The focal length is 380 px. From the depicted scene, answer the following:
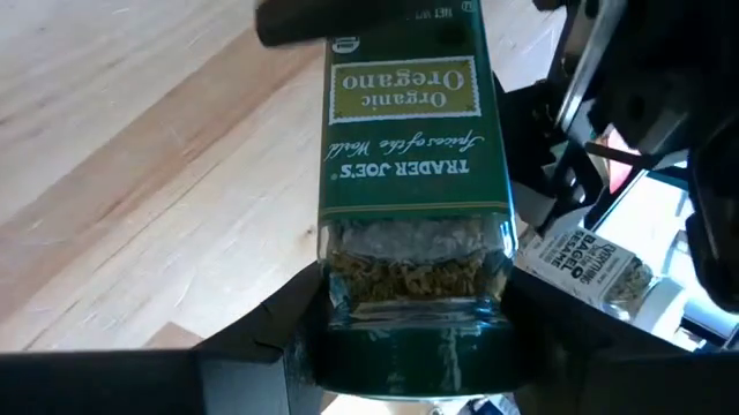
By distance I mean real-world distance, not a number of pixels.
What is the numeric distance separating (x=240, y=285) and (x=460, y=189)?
18.0cm

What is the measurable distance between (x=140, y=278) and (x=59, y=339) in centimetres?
4.3

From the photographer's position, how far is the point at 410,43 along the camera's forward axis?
92 millimetres

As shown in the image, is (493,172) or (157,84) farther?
(157,84)

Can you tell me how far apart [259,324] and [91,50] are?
137mm

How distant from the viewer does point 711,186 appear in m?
0.105

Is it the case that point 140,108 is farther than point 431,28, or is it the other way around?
point 140,108

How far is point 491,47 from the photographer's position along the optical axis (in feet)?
0.850

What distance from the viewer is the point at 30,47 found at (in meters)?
0.129

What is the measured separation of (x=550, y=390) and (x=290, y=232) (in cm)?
17.9

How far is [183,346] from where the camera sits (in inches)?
8.51

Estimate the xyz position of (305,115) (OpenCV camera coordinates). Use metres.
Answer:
(-0.037, -0.051, 0.200)

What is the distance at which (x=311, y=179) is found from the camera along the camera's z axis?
0.718 feet

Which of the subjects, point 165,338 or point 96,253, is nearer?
point 96,253

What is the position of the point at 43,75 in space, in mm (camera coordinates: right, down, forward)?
(-120, -49, 133)

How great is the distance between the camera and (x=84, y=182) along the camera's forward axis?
154 mm

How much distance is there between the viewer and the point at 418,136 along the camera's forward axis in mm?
84

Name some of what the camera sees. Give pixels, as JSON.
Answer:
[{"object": "glass oregano jar", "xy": [403, 173]}]
